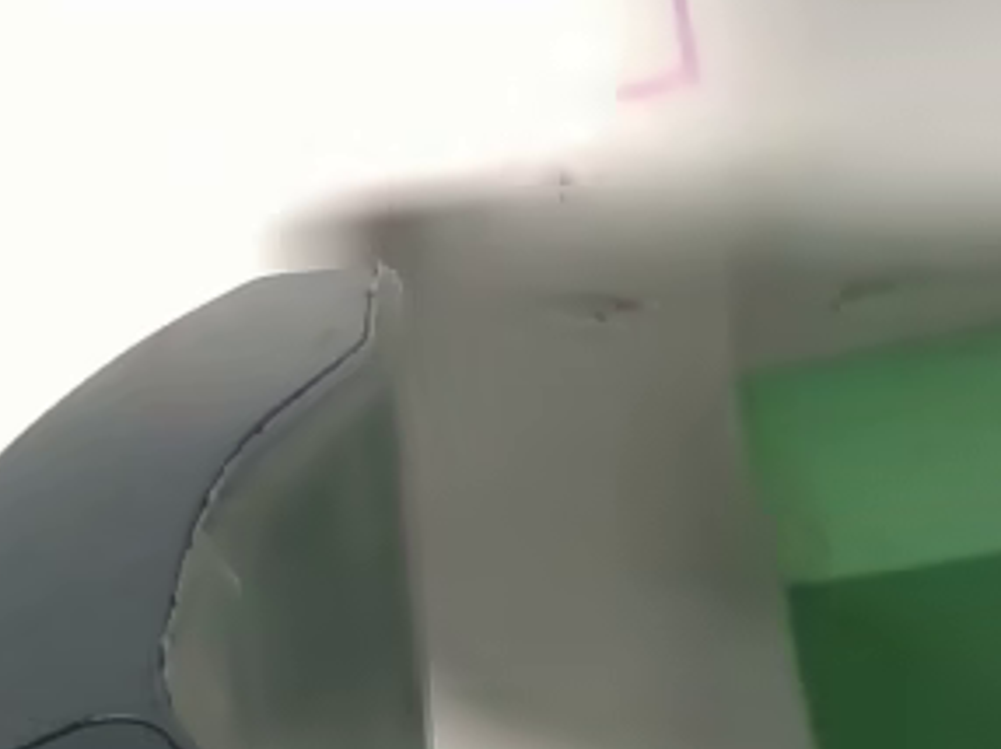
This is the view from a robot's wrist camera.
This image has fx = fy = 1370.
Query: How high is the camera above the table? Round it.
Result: Around 14 centimetres.
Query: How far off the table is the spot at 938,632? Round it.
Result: Around 5 centimetres.
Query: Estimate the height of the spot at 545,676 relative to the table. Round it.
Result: Around 0 centimetres.
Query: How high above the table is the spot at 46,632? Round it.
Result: Around 8 centimetres.
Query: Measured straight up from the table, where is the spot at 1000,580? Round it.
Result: Around 5 centimetres.
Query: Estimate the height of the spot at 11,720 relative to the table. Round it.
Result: Around 9 centimetres.
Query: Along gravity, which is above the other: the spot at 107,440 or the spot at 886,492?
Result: The spot at 107,440.
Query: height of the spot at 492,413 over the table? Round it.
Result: Around 0 centimetres.
